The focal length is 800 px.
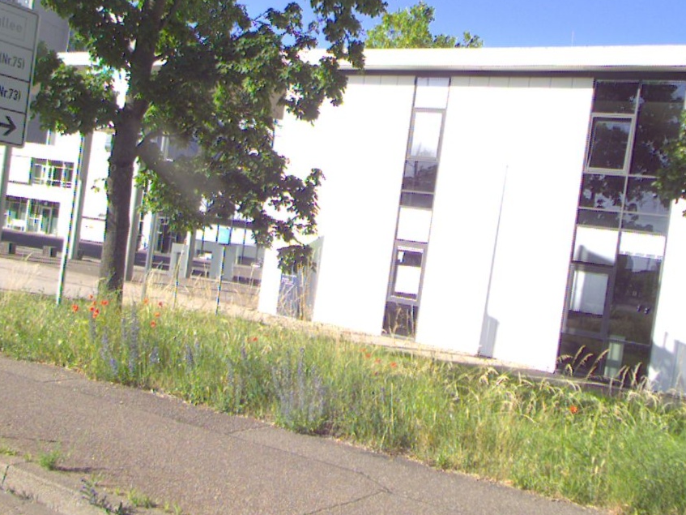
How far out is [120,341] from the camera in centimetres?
845

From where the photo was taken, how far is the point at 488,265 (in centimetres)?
2235

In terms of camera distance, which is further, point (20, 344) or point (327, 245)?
point (327, 245)

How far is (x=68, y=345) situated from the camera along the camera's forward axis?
8881 millimetres

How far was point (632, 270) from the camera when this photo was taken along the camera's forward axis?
1064 inches

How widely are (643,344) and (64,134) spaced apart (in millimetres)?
17010

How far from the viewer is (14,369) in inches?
330

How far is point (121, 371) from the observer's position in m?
8.23

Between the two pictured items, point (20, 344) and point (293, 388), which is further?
point (20, 344)

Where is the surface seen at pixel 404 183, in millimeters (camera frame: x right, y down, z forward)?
(1861, -2133, 24011)

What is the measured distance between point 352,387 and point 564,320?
1496cm

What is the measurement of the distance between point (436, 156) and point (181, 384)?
16.6 m

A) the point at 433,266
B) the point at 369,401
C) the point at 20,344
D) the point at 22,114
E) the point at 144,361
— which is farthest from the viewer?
the point at 433,266

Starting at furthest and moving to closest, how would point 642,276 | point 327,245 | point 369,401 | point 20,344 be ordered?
1. point 642,276
2. point 327,245
3. point 20,344
4. point 369,401

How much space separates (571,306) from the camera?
21.0 metres

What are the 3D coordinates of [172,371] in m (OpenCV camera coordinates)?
(-1.69, 1.09, 7.98)

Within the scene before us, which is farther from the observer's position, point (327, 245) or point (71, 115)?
point (327, 245)

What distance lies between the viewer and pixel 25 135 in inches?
435

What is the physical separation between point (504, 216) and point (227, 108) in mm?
10278

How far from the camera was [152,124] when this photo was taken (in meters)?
14.2

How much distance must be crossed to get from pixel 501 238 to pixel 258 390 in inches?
623

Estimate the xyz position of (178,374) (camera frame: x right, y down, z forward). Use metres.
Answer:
(-1.68, 1.15, 8.22)

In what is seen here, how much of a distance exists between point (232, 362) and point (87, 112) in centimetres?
723
